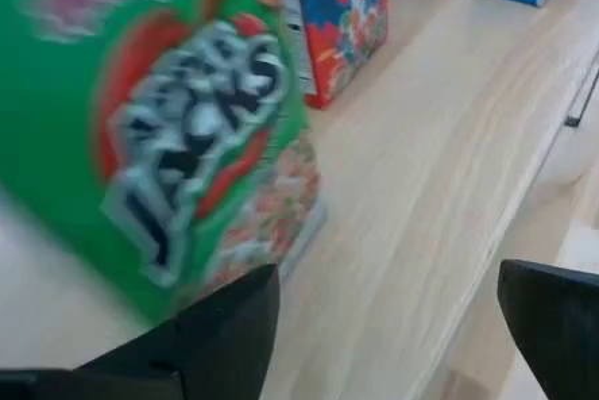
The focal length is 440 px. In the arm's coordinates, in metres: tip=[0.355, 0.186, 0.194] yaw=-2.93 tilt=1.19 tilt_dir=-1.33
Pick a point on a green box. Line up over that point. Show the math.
Green box: pixel (147, 137)
Spot straight below the gripper: (390, 353)
Gap right in the image ~ -0.050 m
Gap up in the image ~ 0.013 m
Image right, in the arm's axes = (cos(yaw), sin(yaw)) = (cos(-2.93), sin(-2.93)) = (-0.978, -0.210)
Image up, in the arm's axes = (-sin(yaw), cos(yaw)) = (0.210, -0.978)
Move = gap right * image right + gap up * image up = -0.050 * (-0.978, -0.210) + 0.013 * (0.210, -0.978) = (0.052, -0.002) m
Goal = tip + move = (0.355, 0.186) + (0.052, -0.002) = (0.407, 0.184) m
Length of the move = sqrt(0.052**2 + (-0.002)**2) = 0.052 m
Lined up before the move (within 0.02 m)? 0.052 >= 0.02, so no
